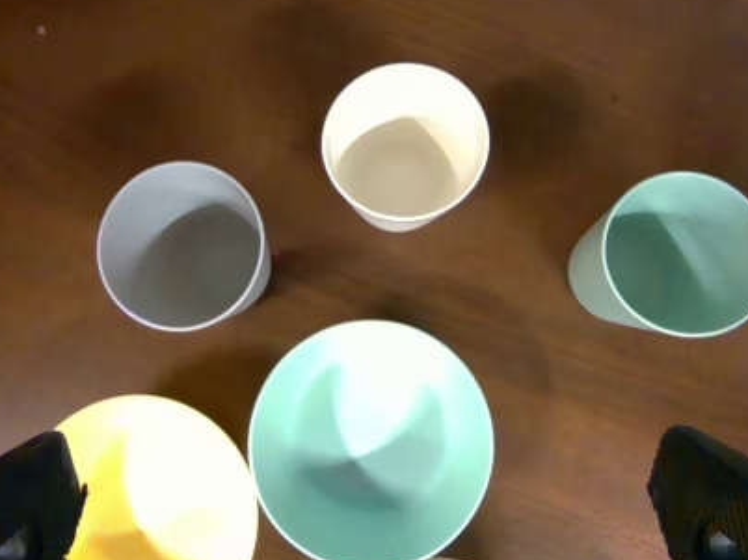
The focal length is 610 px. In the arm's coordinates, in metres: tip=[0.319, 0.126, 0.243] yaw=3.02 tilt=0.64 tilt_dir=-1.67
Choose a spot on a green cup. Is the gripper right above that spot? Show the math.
Green cup: pixel (373, 432)
Spot straight below the gripper: (374, 389)
Error right in the picture ≈ -0.001 m
Error up in the picture ≈ -0.024 m
Picture right, in the arm's axes = (cos(yaw), sin(yaw)) = (cos(3.02), sin(3.02)) = (-0.993, 0.121)
Picture up, in the arm's axes = (-sin(yaw), cos(yaw)) = (-0.121, -0.993)
Move = error right * picture right + error up * picture up = -0.001 * (-0.993, 0.121) + (-0.024) * (-0.121, -0.993) = (0.004, 0.024) m
New position = tip + move = (0.319, 0.126) + (0.004, 0.024) = (0.323, 0.150) m
Length of the move = sqrt(0.004^2 + 0.024^2) = 0.024 m
Lined up (within 0.02 m)? 0.024 >= 0.02, so no
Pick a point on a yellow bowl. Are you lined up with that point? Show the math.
Yellow bowl: pixel (170, 518)
Spot straight below the gripper: (374, 389)
Error right in the picture ≈ -0.112 m
Error up in the picture ≈ -0.072 m
Picture right, in the arm's axes = (cos(yaw), sin(yaw)) = (cos(3.02), sin(3.02)) = (-0.993, 0.121)
Picture up, in the arm's axes = (-sin(yaw), cos(yaw)) = (-0.121, -0.993)
Move = error right * picture right + error up * picture up = -0.112 * (-0.993, 0.121) + (-0.072) * (-0.121, -0.993) = (0.120, 0.058) m
New position = tip + move = (0.319, 0.126) + (0.120, 0.058) = (0.439, 0.184) m
Length of the move = sqrt(0.120^2 + 0.058^2) = 0.133 m
Lined up (within 0.02 m)? 0.133 >= 0.02, so no
